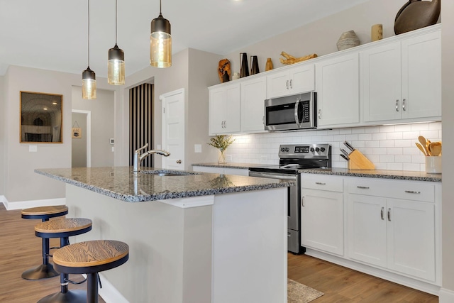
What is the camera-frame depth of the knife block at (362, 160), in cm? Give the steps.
Edges: (348, 165), (374, 165)
Actual size across the view ≈ 27.6 cm
Size in pixels = 374 − 348 = 26 px
Focal length ≈ 320 px
Distance from the camera = focal length × actual size ÷ size in pixels = 320 × 27.6 ÷ 26 = 339.7 cm
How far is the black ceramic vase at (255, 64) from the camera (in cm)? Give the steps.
Edges: (254, 55), (255, 74)
Actual size across the view ≈ 26.8 cm
Size in pixels = √((255 − 254)² + (74 − 55)²) = 19 px
Distance from the camera = focal length × actual size ÷ size in pixels = 320 × 26.8 ÷ 19 = 451.4 cm
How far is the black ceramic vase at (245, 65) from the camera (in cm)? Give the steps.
Edges: (243, 52), (244, 77)
Actual size across the view ≈ 36.2 cm
Size in pixels = √((244 − 243)² + (77 − 52)²) = 25 px
Distance from the camera = focal length × actual size ÷ size in pixels = 320 × 36.2 ÷ 25 = 463.4 cm
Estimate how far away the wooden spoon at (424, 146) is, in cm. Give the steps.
Edges: (419, 135), (430, 155)
Actual size across the view ≈ 20.3 cm
Size in pixels = √((430 − 419)² + (155 − 135)²) = 23 px
Distance from the camera = focal length × actual size ÷ size in pixels = 320 × 20.3 ÷ 23 = 282.4 cm
